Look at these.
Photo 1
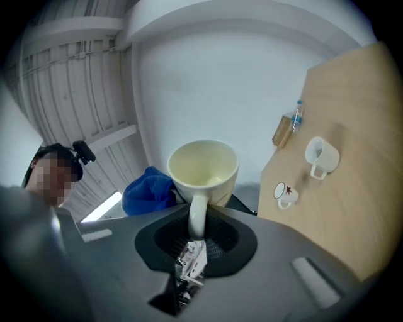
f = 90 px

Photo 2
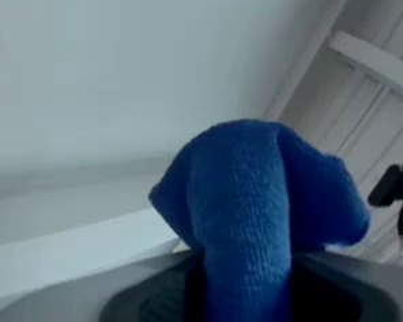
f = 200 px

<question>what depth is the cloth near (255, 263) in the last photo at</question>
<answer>I'd say 0.081 m.</answer>
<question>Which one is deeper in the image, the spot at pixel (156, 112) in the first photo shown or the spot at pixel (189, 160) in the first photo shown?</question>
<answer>The spot at pixel (156, 112) in the first photo shown, I'd say.</answer>
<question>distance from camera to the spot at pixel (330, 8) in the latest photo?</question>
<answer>The spot at pixel (330, 8) in the latest photo sits about 1.044 m away.</answer>
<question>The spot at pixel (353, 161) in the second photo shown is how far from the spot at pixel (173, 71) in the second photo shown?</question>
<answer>Around 1.578 m.</answer>
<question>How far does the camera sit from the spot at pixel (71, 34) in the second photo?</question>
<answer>Depth: 0.606 m.</answer>
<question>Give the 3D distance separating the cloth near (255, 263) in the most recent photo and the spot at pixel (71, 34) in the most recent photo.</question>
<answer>approx 0.868 m</answer>
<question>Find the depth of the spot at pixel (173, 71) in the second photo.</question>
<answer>Approximately 0.941 m.</answer>
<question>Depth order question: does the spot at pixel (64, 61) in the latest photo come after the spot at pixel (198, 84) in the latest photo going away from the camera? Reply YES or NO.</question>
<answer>NO</answer>
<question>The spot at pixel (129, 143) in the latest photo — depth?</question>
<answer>1.089 m from the camera.</answer>
